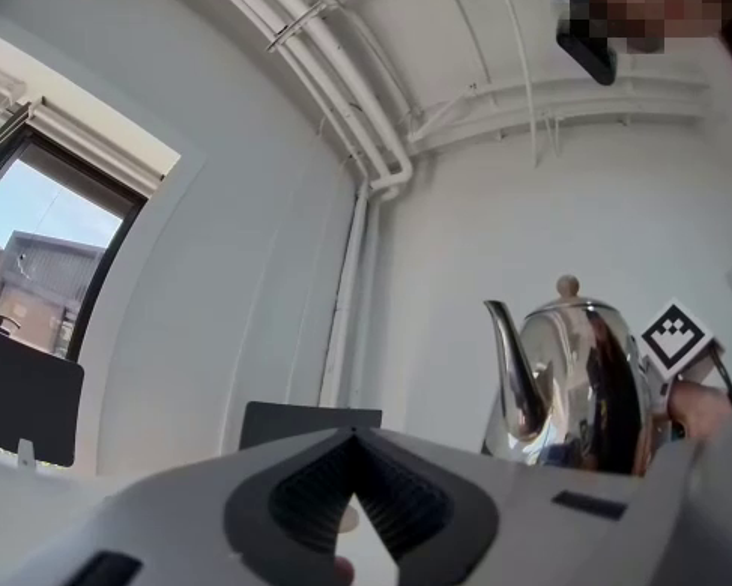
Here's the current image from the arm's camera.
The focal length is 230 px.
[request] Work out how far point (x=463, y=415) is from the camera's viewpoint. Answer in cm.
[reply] Depth: 117.4cm.
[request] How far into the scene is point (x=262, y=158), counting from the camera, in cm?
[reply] Approximately 100.3cm.
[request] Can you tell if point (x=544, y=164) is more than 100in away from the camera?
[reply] No
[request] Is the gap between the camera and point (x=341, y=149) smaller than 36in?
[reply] No
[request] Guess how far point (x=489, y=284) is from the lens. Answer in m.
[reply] Roughly 1.431m.
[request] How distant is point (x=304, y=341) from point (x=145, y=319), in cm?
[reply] I get 72.5cm.
